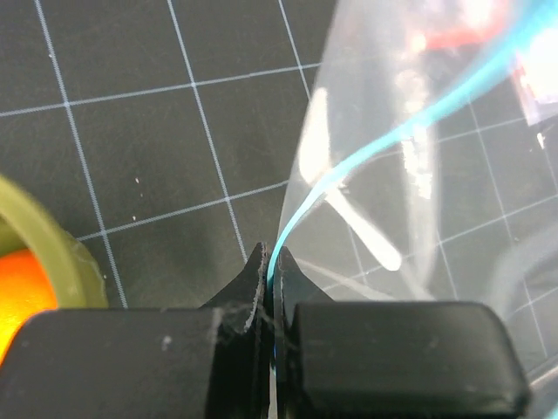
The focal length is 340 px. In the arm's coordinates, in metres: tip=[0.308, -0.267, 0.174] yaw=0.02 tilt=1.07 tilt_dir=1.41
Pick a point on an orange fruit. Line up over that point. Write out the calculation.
Orange fruit: at (26, 290)
Spot straight below the gripper: (218, 260)
Gap right in the picture ~ -0.110 m
Gap up in the picture ~ -0.017 m
Picture right, in the arm's axes = (cos(yaw), sin(yaw)) = (cos(0.02), sin(0.02)) = (1.000, 0.020)
Picture up, in the arm's axes = (-sin(yaw), cos(yaw)) = (-0.020, 1.000)
Move = gap right * picture right + gap up * picture up = -0.110 * (1.000, 0.020) + (-0.017) * (-0.020, 1.000) = (-0.110, -0.019) m
Target = tip + move = (0.308, -0.267) + (-0.110, -0.019) = (0.198, -0.286) m
Length of the move = sqrt((-0.110)**2 + (-0.019)**2) = 0.112 m
Lined up to begin with (within 0.02 m)? 0.112 >= 0.02, so no
